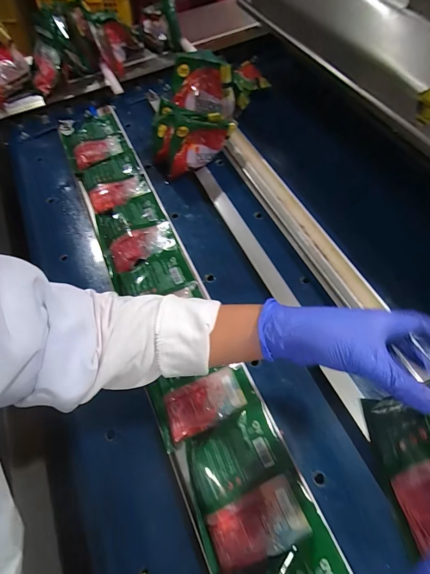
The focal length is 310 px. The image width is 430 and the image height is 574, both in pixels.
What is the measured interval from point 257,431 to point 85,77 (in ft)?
3.045

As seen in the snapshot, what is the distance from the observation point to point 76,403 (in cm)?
28.5

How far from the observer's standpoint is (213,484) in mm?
354

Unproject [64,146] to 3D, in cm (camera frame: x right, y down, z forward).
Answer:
(-35.5, -33.1, 72.4)

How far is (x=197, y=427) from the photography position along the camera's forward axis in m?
0.395

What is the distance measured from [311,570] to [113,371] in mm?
292

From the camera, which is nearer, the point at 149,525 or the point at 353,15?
the point at 149,525

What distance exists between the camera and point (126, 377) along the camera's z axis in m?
0.296

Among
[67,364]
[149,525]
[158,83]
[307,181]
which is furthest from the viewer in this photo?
[307,181]

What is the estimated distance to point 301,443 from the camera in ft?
1.335

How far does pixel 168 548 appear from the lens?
37.7 centimetres

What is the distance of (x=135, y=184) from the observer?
0.612 metres

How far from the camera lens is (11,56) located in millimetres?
768

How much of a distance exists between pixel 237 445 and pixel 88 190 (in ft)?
1.774

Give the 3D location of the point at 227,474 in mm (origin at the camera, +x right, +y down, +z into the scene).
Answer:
(14, 220, 362)

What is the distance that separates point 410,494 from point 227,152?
620 millimetres

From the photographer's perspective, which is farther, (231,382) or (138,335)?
(231,382)

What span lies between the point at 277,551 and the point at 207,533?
7.7 cm

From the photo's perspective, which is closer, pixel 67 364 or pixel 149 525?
pixel 67 364

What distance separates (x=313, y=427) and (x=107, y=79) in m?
0.927

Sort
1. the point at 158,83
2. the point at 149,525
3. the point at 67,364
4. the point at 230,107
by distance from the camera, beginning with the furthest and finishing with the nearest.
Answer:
the point at 158,83
the point at 230,107
the point at 149,525
the point at 67,364

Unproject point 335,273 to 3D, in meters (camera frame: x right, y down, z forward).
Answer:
(0.194, -0.022, 0.493)

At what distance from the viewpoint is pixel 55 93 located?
0.780 meters
